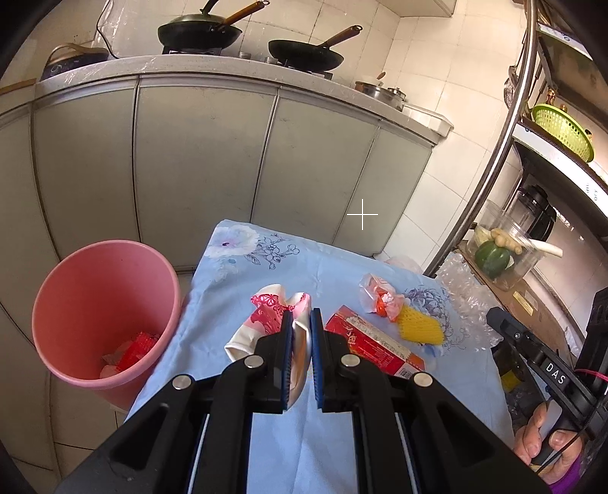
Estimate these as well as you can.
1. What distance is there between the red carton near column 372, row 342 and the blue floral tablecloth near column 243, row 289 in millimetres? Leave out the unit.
173
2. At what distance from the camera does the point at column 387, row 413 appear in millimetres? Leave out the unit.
53
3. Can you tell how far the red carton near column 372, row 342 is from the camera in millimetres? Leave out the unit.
247
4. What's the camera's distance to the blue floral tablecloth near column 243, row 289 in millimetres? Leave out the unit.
295
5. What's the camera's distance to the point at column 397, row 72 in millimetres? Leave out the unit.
963
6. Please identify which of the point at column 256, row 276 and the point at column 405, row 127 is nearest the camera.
point at column 256, row 276
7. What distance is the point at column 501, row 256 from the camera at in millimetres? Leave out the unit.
417
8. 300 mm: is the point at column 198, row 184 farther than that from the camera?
yes
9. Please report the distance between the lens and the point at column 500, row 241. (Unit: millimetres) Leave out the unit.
408
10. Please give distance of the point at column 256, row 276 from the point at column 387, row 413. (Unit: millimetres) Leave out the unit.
278
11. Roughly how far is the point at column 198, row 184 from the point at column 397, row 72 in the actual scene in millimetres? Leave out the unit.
1266
